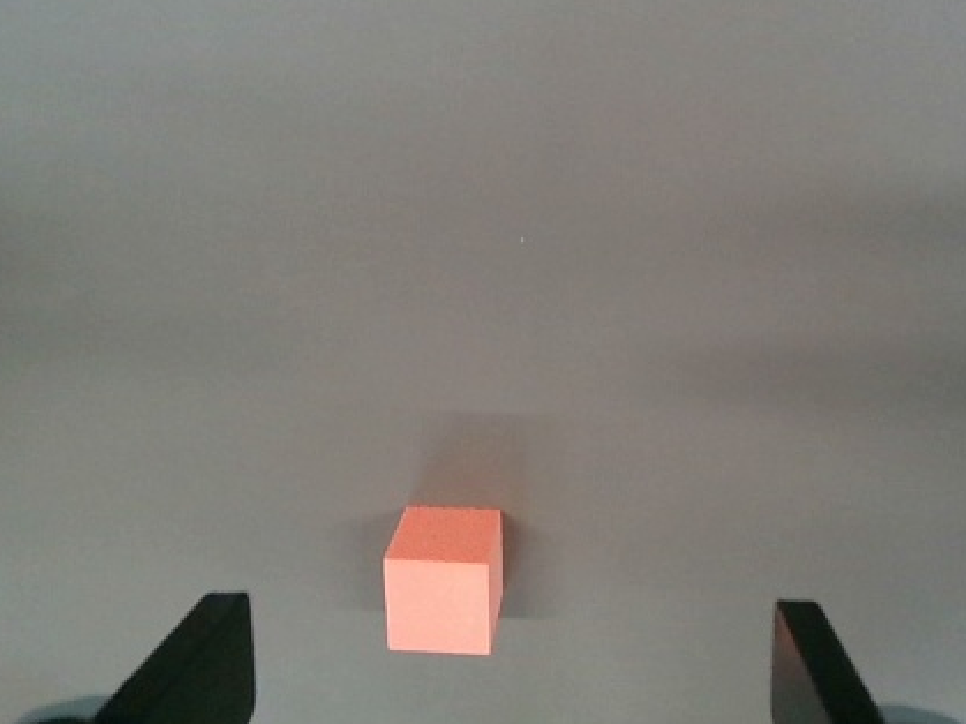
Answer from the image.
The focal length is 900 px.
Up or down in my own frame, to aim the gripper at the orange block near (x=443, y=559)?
down
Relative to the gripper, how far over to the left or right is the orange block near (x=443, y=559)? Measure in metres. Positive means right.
-0.064
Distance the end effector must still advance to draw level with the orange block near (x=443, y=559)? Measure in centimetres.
33.7
